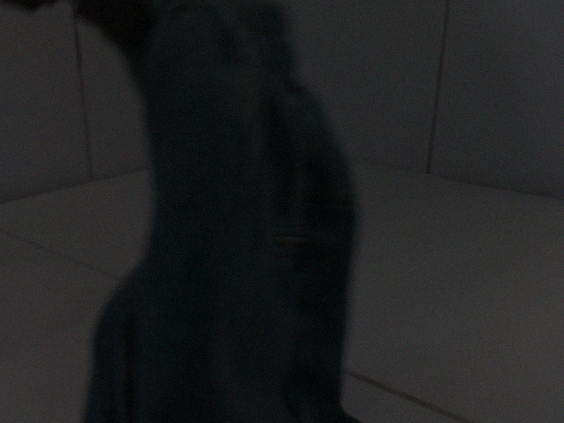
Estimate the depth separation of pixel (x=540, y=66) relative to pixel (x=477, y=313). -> 0.277 m.
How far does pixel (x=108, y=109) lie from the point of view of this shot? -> 0.755 m.
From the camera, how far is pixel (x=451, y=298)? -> 0.472 m.
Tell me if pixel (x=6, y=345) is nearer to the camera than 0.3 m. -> No.
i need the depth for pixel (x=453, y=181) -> 0.822 m.
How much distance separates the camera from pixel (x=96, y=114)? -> 0.744 m.
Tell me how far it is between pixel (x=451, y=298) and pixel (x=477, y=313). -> 0.029 m.
